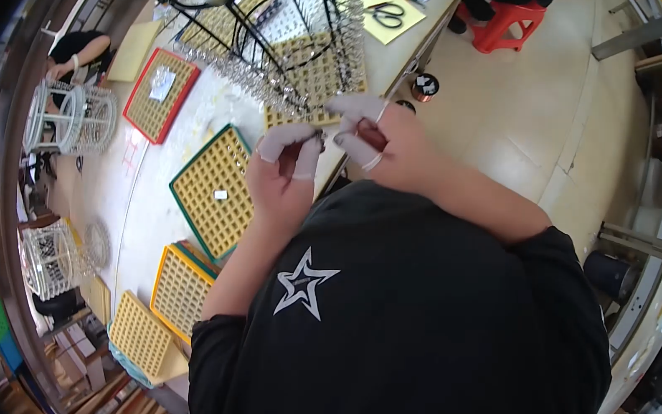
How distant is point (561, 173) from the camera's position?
3.688ft

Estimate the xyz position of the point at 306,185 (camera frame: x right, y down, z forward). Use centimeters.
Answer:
(-2.2, -2.0, 23.7)

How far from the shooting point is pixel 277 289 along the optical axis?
23.5cm

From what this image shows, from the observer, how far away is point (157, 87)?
62.0cm

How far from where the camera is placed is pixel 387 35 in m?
0.547

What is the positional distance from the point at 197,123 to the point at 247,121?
164mm

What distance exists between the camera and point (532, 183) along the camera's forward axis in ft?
3.848

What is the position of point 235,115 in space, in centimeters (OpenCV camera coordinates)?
(-26.0, -24.8, 62.8)

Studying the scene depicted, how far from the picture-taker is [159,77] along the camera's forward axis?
0.612 metres

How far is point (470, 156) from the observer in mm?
1233

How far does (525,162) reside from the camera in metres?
1.173

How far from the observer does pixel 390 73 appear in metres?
0.561

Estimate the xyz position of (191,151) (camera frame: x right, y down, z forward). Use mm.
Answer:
(-406, -163, 655)

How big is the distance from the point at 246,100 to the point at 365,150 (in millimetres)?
521
